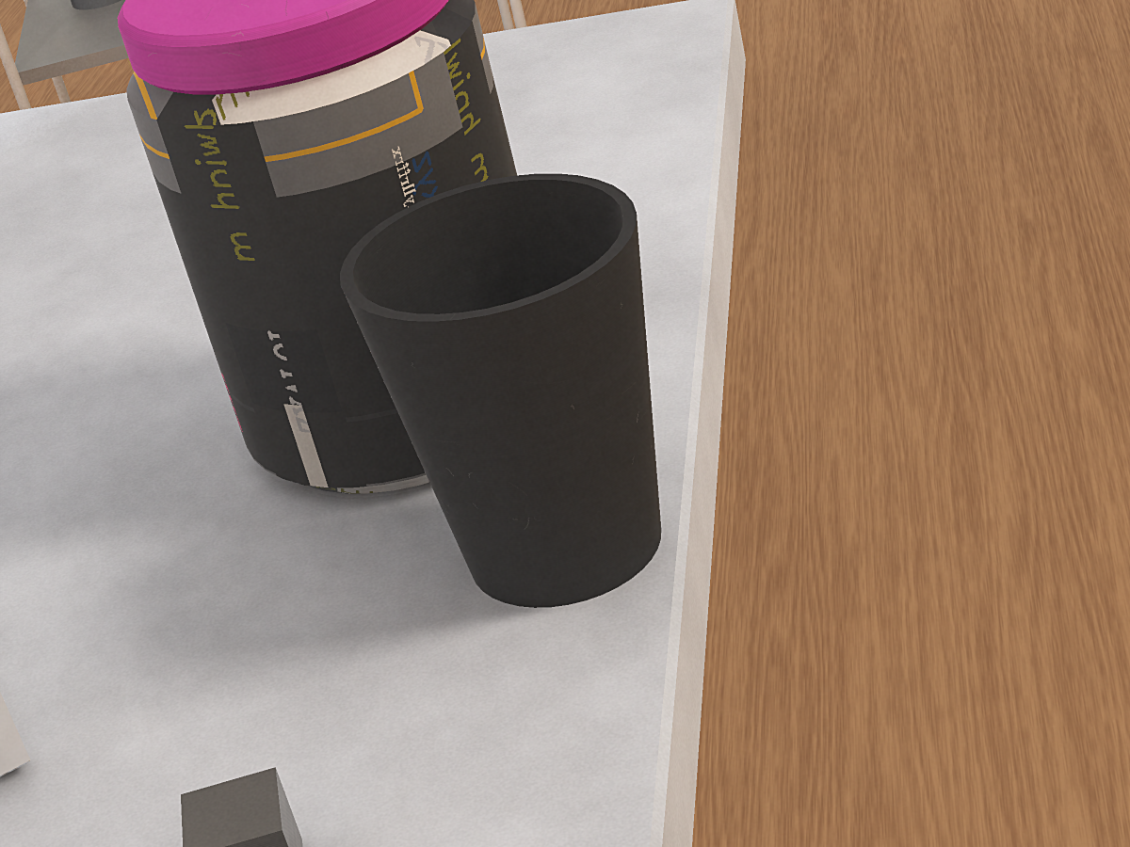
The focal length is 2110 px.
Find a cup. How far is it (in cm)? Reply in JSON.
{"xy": [521, 376], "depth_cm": 44.3}
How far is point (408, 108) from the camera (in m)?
0.49
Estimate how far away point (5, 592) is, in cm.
54.0
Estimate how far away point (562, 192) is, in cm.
48.3
